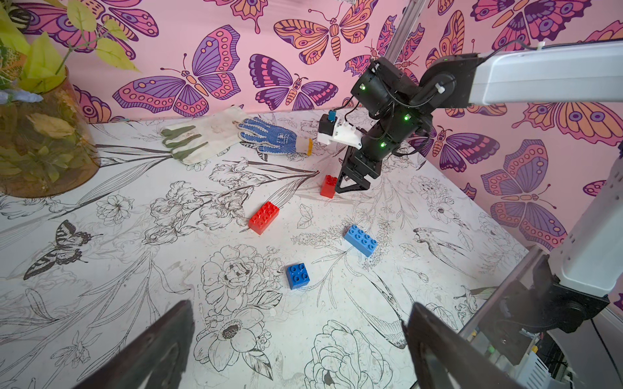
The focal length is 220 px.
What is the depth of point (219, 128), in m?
0.585
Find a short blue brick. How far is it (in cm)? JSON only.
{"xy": [299, 277], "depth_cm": 37.9}
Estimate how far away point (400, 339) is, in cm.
37.3
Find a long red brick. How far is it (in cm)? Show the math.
Position in the image: (263, 218)
Edge pixels: (253, 230), (274, 205)
Span in pixels = sqrt((274 - 253)^2 + (230 - 205)^2) = 33 px
Real span: about 6.5 cm
Distance from the camera = focal length * real span / span in pixels = 220 * 6.5 / 33 = 43.3 cm
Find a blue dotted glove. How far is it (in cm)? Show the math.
Position in the image: (270, 137)
Edge pixels: (238, 127), (310, 154)
Span in pixels = sqrt((310 - 238)^2 + (154 - 127)^2) = 77 px
Real span: about 21.1 cm
Distance from the camera = focal length * real span / span in pixels = 220 * 21.1 / 77 = 60.3 cm
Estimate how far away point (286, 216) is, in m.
0.476
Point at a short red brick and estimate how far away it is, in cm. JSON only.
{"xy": [329, 186], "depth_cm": 53.4}
